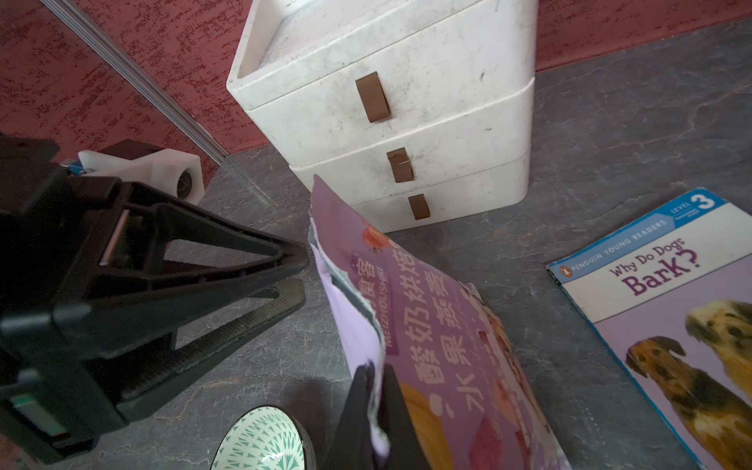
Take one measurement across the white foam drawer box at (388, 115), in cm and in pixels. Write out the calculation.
Actual size ≈ 27.6 cm
Endpoints: (248, 115), (532, 115)
Apparent size = 532 - 248 = 284 px
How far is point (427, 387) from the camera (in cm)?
10.5
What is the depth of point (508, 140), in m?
0.269
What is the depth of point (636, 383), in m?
0.217
